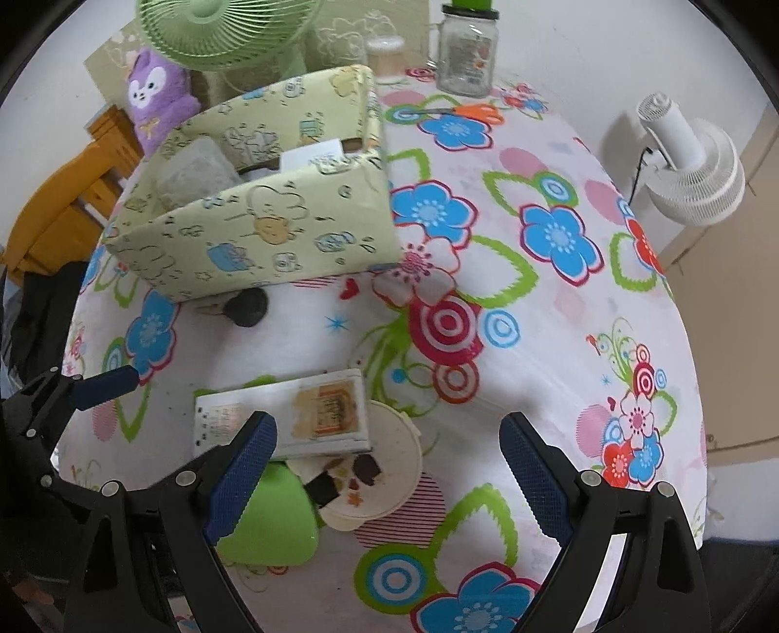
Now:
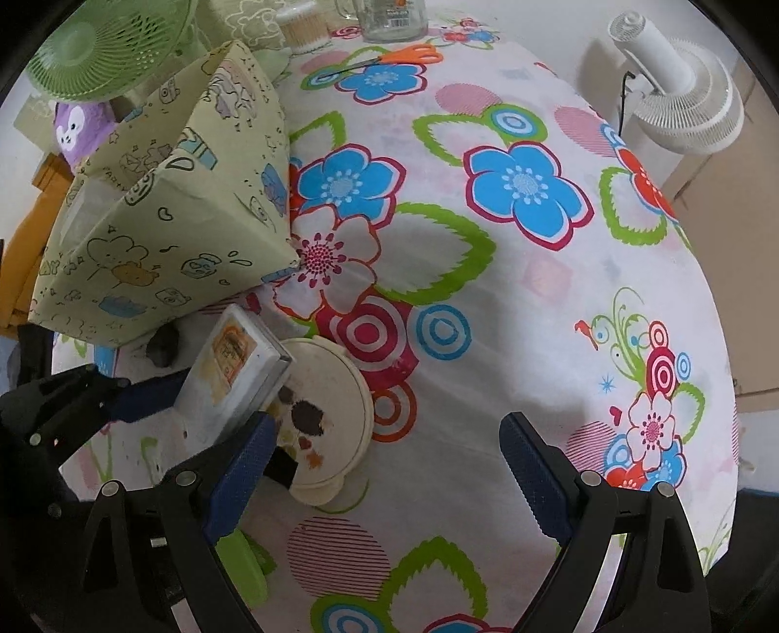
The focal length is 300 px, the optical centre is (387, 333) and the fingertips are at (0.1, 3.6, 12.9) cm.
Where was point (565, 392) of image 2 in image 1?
[578, 382]
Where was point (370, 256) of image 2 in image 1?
[452, 268]
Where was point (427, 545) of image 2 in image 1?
[477, 491]
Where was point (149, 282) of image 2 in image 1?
[280, 242]
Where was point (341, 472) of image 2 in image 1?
[417, 424]
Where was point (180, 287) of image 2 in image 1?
[301, 254]
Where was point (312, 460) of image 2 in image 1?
[397, 411]
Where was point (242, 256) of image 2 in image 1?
[372, 243]
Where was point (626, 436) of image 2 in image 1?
[618, 419]
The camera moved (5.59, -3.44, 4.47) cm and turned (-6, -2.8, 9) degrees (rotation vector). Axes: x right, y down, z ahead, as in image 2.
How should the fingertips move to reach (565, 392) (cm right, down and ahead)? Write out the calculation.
Same point in image 1: (578, 382)
Lens distortion: large, but it has little effect on this depth
Corrected for the turn = (578, 382) rotated by (6, 2.8, -9) degrees = (601, 319)
Parallax in y = 319 - 392 = -73 px
Pixels from centre = 319 - 333 = -14 px
Depth = (focal length × move down - pixels from centre × move ahead) / parallax = (300 × (-3.44) - (-14) × 4.47) / (-73) = (-1032 - (-62.58)) / (-73) = -969.42 / (-73) = 13.3 cm
Right of the camera ≈ 9.3 cm
Down from the camera ≈ 3.0 cm
Offset = (right, down, depth) - fingertips = (9.3, 3.0, 13.3) - (0.1, 3.6, 12.9) = (9.2, -0.6, 0.4) cm
Between the fingers? no
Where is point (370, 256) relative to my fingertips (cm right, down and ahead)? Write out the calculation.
Same point in image 1: (452, 268)
Lens distortion: small
Corrected for the turn = (452, 268) rotated by (6, 2.8, -9) degrees = (456, 222)
Parallax in x = 456 - 370 = 86 px
Pixels from centre = 456 - 387 = 69 px
Depth = (focal length × move right - pixels from centre × move ahead) / parallax = (300 × 5.59 - 69 × 4.47) / 86 = (1677 - 308.43) / 86 = 1368.57 / 86 = 15.9 cm
Right of the camera = (x - centre x) × depth / focal length = (370 - 387) × 15.9 / 300 = -0.9 cm
Down from the camera = (y - centre y) × depth / focal length = (256 - 333) × 15.9 / 300 = -4.1 cm
Offset = (right, down, depth) - fingertips = (-0.9, -4.1, 15.9) - (0.1, 3.6, 12.9) = (-1.0, -7.7, 3.0) cm
Between the fingers? no
